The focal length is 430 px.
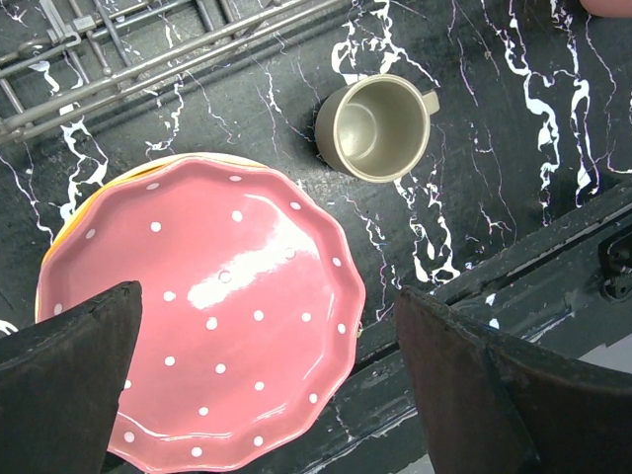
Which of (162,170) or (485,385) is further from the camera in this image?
(162,170)

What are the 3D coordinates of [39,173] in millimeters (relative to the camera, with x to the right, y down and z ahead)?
(-175, -41, 253)

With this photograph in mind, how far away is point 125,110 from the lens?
26.4cm

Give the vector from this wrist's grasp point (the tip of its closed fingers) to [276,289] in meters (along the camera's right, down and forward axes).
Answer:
(-0.009, 0.015, 0.128)

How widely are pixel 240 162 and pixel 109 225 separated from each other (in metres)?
0.082

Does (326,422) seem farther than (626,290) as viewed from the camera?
No

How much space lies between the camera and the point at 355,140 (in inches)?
12.42

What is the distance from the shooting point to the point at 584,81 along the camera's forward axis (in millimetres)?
387

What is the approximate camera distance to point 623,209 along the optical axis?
17.24 inches

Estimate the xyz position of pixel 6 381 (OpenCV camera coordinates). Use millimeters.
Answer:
(-54, 25, 69)

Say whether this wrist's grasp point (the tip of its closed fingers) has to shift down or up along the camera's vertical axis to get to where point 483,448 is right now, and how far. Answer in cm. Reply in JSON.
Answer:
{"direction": "down", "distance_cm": 2.4}

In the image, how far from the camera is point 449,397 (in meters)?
0.106

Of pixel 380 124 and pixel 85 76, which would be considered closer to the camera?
pixel 85 76

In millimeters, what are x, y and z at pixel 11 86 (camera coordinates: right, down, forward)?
(-183, -91, 238)

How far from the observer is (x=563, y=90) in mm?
381

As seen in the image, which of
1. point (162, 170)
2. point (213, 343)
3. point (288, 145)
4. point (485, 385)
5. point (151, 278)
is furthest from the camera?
point (288, 145)

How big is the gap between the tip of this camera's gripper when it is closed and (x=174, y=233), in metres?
0.120

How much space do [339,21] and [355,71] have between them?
0.036m

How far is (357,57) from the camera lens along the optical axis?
0.312m

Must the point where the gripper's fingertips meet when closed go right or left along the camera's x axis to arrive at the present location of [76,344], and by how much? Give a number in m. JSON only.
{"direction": "left", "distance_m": 0.039}

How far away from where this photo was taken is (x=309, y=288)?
0.933ft

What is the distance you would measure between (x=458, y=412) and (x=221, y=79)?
25.1 centimetres

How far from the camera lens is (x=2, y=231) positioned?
9.91 inches

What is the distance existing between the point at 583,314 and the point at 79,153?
0.476 m

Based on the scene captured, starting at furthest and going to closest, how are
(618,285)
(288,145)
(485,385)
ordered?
1. (618,285)
2. (288,145)
3. (485,385)

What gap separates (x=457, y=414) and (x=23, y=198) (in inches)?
10.76

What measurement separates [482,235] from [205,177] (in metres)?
0.253
